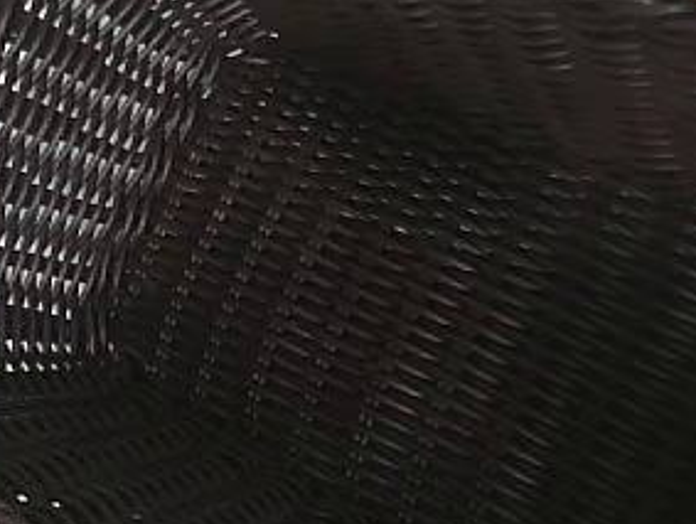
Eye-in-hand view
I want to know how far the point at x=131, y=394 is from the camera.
40.6 cm

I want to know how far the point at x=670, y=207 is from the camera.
34.7 cm

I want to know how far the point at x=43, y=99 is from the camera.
38.9 cm

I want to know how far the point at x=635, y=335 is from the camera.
34.4 cm

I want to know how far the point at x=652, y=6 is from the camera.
26.3 cm

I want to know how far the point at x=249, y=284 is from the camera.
40.1 cm

